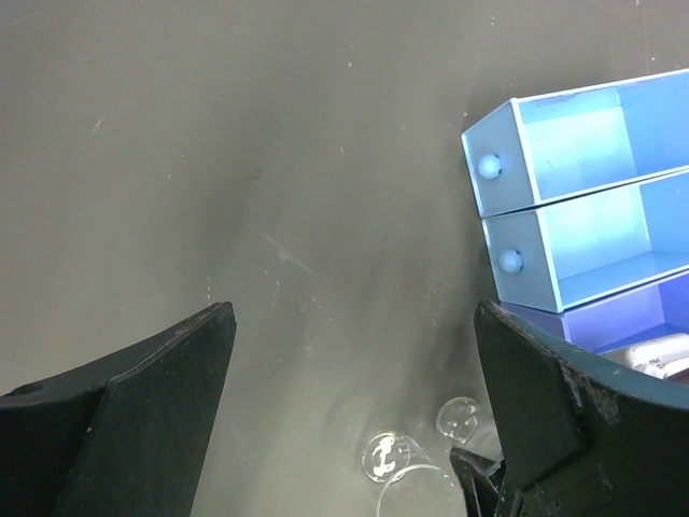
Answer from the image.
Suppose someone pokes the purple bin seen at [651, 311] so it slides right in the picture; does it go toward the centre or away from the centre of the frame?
away from the centre
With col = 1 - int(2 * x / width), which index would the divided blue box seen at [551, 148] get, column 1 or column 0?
column 0
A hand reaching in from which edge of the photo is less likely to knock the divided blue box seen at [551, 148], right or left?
left
